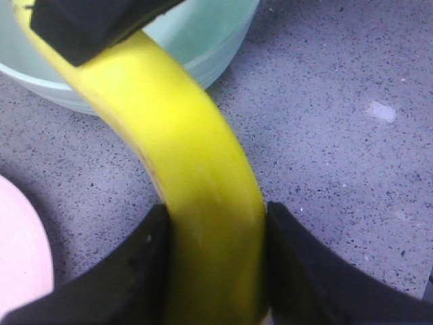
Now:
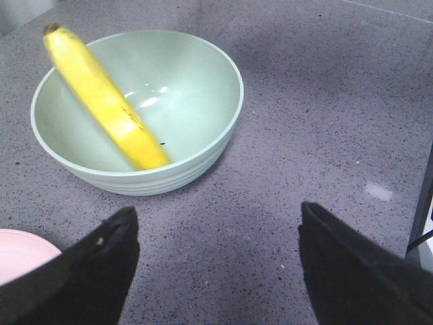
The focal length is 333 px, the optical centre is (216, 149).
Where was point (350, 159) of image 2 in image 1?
[393, 75]
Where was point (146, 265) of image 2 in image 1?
[132, 204]
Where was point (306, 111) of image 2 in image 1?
[341, 9]
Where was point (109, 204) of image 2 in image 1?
[83, 128]
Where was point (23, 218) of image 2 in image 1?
out of view
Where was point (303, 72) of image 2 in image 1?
out of view
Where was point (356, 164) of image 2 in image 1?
[401, 82]
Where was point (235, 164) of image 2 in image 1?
[245, 80]
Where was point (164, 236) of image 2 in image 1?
hidden
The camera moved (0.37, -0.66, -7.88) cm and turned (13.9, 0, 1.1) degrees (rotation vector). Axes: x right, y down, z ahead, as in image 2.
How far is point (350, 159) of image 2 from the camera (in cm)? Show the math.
Match in image 1: (393, 75)
Lens distortion: small
Without the rotation = (393, 75) rotated by (-13.9, 0, -1.1) degrees = (388, 154)
Parallax in x = 388 − 350 = 38 px
Pixels from centre = 388 − 216 = 172 px
Depth = (focal length × move right − pixels from centre × move ahead) / parallax = (333 × 0.37 − 172 × (-7.88)) / 38 = (123.21 − (-1355.36)) / 38 = 1478.57 / 38 = 38.9 cm
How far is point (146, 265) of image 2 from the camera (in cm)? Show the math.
Match in image 1: (132, 204)
Lens distortion: small
Without the rotation = (132, 204) rotated by (-13.9, 0, -1.1) degrees = (128, 294)
Parallax in y = 294 − 265 = 29 px
Pixels from centre = 294 − 149 = 145 px
Depth = (focal length × move down − pixels from centre × move ahead) / parallax = (333 × (-0.66) − 145 × (-7.88)) / 29 = (-219.78 − (-1142.6)) / 29 = 922.82 / 29 = 31.8 cm
